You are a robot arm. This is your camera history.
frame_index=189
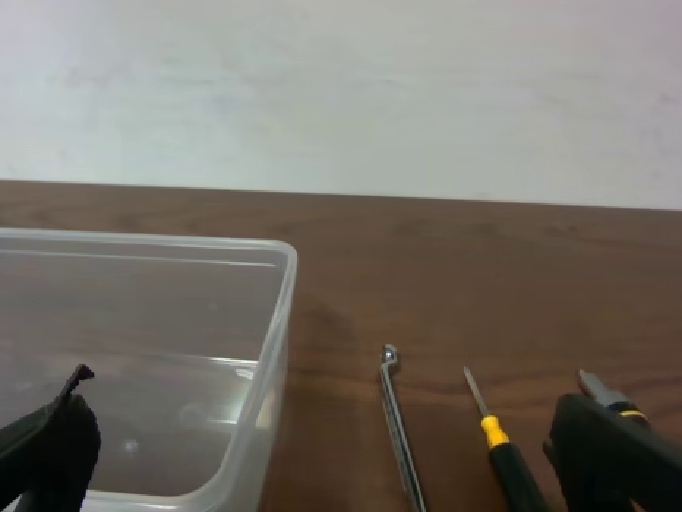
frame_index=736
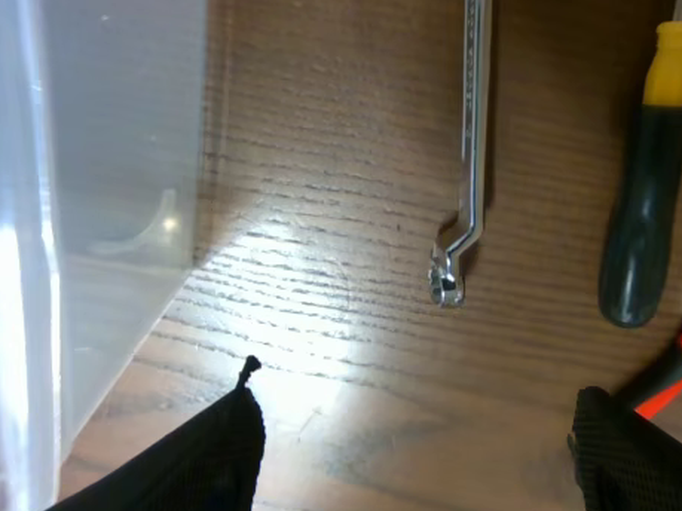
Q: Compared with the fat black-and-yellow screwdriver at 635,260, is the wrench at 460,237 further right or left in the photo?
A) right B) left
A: B) left
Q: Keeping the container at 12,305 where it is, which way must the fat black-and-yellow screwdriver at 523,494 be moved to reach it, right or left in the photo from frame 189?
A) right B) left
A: B) left
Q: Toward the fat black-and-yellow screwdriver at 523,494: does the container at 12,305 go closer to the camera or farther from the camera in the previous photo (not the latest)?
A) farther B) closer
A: B) closer
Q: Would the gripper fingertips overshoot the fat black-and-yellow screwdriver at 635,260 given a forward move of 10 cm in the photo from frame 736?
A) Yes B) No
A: A) Yes
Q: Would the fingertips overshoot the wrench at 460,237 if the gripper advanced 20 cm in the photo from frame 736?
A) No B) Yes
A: B) Yes
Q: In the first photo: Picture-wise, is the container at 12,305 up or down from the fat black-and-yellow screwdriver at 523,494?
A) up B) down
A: A) up
